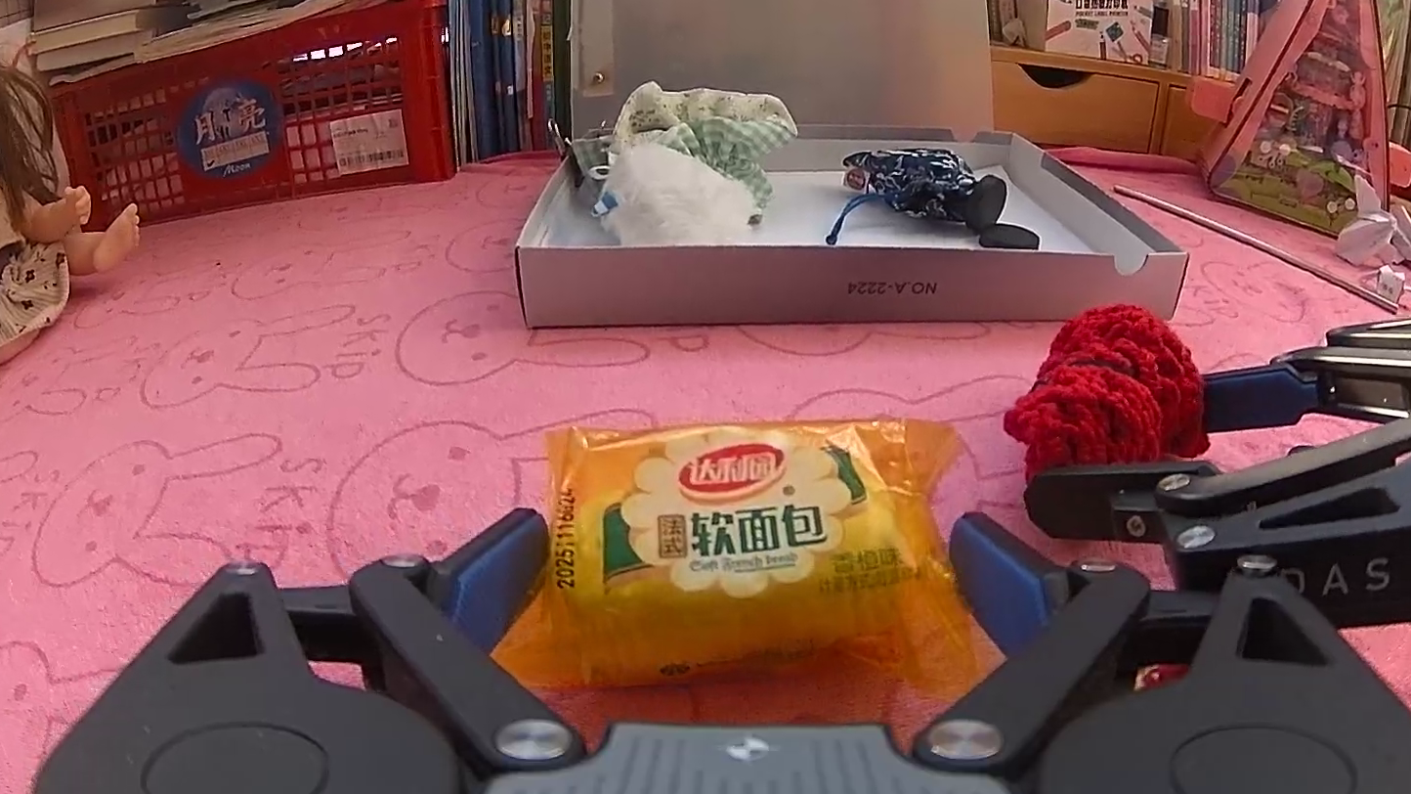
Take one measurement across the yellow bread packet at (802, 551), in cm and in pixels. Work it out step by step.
Real size ≈ 7.4 cm
Edges: (549, 555), (943, 550)
Size in pixels = √((943 − 549)² + (555 − 550)²) = 394 px
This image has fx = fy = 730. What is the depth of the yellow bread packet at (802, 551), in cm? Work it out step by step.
Distance = focal length × real size ÷ size in pixels = 730 × 7.4 ÷ 394 = 13.7 cm
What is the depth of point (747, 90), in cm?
51.9
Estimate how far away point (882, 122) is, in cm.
52.6
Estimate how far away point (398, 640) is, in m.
0.072
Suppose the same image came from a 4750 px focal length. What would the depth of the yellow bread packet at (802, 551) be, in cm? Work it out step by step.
Distance = focal length × real size ÷ size in pixels = 4750 × 7.4 ÷ 394 = 89.2 cm
